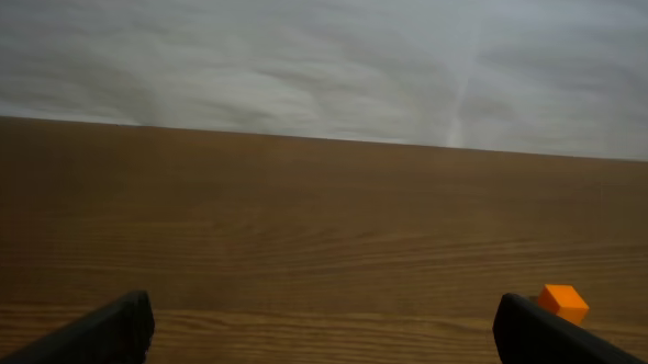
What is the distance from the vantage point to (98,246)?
1.172 feet

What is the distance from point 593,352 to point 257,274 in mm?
307

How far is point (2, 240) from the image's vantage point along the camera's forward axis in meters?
0.351

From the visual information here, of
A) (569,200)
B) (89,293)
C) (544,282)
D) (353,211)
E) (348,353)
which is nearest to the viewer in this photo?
(348,353)

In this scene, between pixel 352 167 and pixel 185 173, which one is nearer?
pixel 185 173

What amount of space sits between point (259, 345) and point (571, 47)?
0.648 m

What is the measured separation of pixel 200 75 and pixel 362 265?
16.39 inches

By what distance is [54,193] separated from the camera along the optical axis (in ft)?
1.402

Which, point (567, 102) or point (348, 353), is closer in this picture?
point (348, 353)

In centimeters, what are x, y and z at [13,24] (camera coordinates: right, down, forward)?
(-46.7, -23.7, 52.7)

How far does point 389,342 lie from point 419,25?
0.471 m

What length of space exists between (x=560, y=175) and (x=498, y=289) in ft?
1.166

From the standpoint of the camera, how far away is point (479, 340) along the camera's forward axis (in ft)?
0.984

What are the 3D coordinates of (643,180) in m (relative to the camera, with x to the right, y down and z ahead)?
(0.549, -0.003, 0.614)

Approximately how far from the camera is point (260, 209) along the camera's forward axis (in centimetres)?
43.7

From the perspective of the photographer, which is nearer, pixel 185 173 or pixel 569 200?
pixel 185 173

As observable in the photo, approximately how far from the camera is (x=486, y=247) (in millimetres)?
413

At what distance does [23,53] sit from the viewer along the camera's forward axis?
54.8 cm

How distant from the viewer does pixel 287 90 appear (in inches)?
23.67

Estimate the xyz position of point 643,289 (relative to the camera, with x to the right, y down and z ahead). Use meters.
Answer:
(0.333, 0.113, 0.373)

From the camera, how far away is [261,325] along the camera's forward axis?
0.295 m

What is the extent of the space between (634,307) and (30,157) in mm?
755

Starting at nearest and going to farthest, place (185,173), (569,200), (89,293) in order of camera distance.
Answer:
(89,293), (185,173), (569,200)
